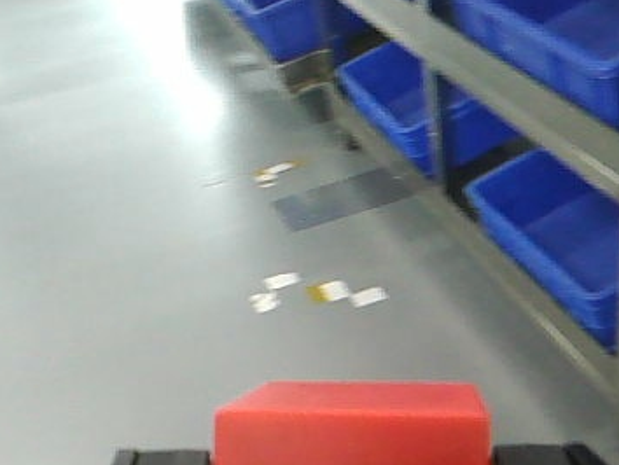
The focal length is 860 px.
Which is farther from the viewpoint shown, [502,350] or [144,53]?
[144,53]

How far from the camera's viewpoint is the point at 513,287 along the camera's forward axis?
5.263ft

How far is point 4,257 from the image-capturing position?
7.089ft

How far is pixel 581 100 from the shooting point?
1.24 metres

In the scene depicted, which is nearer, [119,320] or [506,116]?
[506,116]

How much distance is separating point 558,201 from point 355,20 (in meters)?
0.89

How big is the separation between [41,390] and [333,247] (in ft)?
2.31

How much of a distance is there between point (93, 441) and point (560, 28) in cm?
110.3

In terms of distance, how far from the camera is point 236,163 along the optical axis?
2.42 metres

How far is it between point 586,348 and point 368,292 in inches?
21.61

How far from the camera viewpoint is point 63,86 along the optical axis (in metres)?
3.05

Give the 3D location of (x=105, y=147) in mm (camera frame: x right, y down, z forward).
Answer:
(-599, -249, 2604)

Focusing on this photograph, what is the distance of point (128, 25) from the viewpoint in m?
3.50

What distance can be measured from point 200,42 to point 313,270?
5.118 ft

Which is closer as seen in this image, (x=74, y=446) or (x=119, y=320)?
(x=74, y=446)

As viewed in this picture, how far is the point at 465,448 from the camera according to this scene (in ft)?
0.33

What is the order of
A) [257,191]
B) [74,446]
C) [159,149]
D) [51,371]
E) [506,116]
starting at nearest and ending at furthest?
[506,116] → [74,446] → [51,371] → [257,191] → [159,149]

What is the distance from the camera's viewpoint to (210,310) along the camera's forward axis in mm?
1866

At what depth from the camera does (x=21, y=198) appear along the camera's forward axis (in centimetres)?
241.0

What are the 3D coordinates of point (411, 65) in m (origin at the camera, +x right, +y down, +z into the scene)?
(0.262, -0.426, 2.216)

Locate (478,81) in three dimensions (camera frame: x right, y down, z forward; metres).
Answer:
(0.292, -0.261, 1.496)

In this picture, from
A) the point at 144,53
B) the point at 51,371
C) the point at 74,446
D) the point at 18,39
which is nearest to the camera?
the point at 74,446

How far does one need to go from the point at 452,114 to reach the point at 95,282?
89.6 cm
